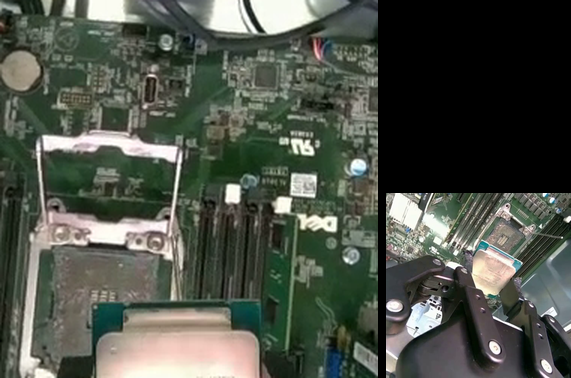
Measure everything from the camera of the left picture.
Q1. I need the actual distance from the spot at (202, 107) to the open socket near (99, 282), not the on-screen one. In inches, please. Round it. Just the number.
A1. 4

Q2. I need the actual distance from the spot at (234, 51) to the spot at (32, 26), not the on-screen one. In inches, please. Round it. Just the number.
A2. 4

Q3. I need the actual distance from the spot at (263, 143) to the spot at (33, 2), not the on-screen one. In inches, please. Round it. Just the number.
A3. 6

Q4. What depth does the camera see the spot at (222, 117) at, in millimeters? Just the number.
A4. 299

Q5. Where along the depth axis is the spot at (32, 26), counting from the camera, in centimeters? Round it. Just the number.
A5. 29

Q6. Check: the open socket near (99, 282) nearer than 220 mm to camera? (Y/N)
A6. N

